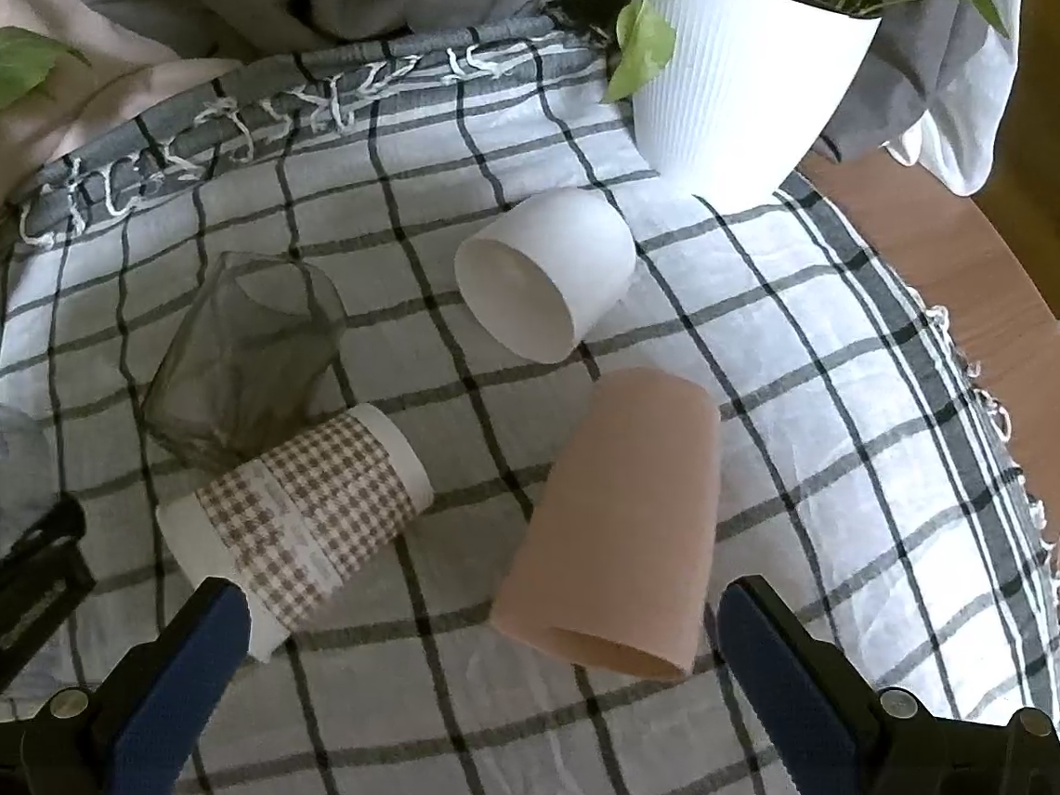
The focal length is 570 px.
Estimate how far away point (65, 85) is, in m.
0.272
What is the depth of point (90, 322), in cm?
30.0
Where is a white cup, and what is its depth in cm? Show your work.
Position in the image: (538, 275)
Edges: (499, 217), (599, 318)
Size in the image = √((599 - 499)² + (318 - 217)²) = 142 px
True size ≈ 6.0 cm
Distance = focal length · true size / size in the image = 570 · 6.0 / 142 = 24.1 cm
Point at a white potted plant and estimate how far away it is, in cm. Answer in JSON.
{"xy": [703, 83], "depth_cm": 24.3}
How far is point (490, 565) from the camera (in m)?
0.236
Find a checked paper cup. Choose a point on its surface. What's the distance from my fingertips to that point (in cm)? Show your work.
Where the fingertips would meet: pixel (486, 574), depth ≈ 12.9 cm
Checked paper cup: pixel (285, 527), depth ≈ 18.2 cm
Ahead = object depth - fingertip depth = 18.2 - 12.9 = 5.3 cm
Right of the fingertips ≈ -6.7 cm
Down from the fingertips ≈ 0.0 cm
Total distance = √(ahead² + right² + down²) = √(5.3² + (-6.7)² + 0.0²) = 8.5 cm
